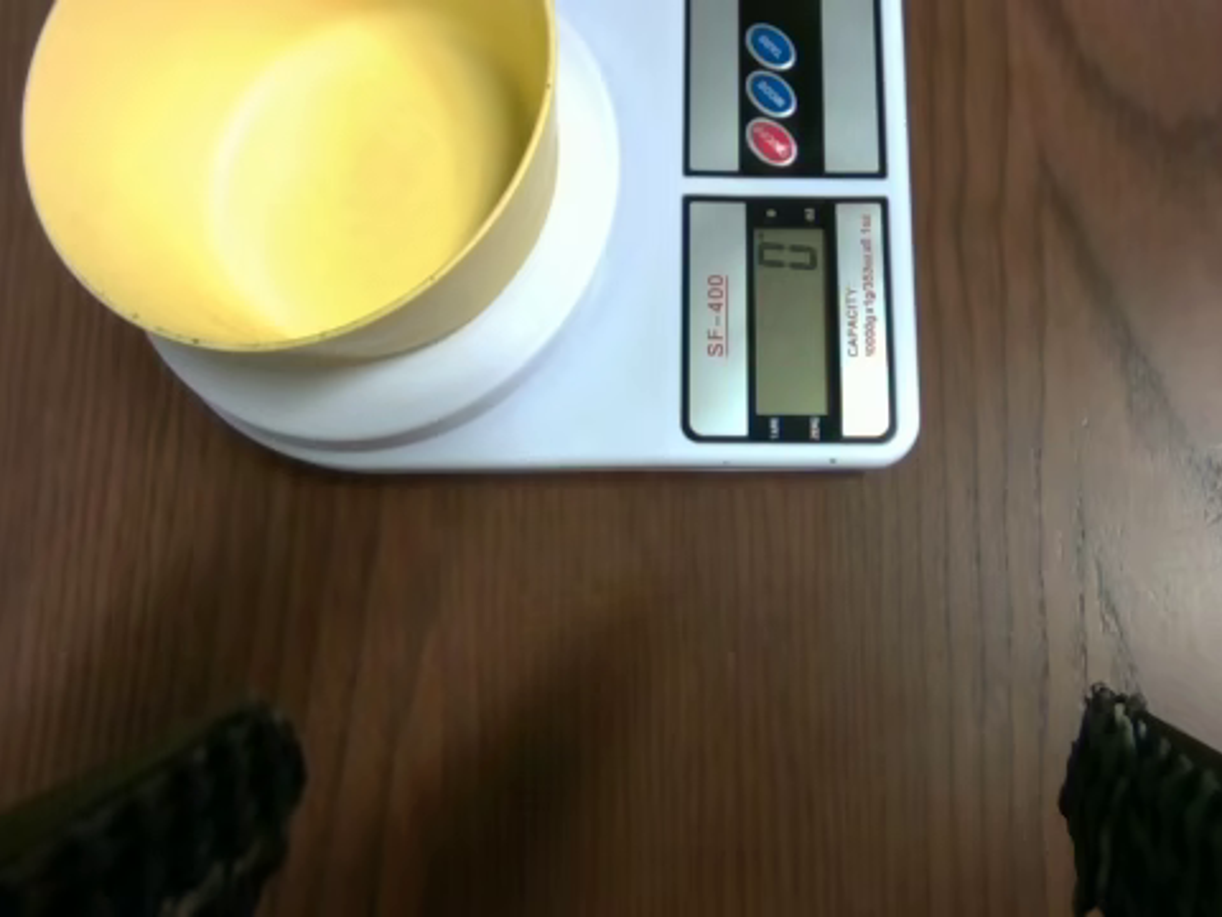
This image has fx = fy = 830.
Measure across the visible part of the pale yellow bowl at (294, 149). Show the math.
Real size ≈ 11.4 cm
Edge pixels: (29, 178), (553, 178)
Size in pixels = 553 - 29 = 524 px
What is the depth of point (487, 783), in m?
0.223
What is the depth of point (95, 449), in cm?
25.7
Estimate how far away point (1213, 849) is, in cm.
7.4
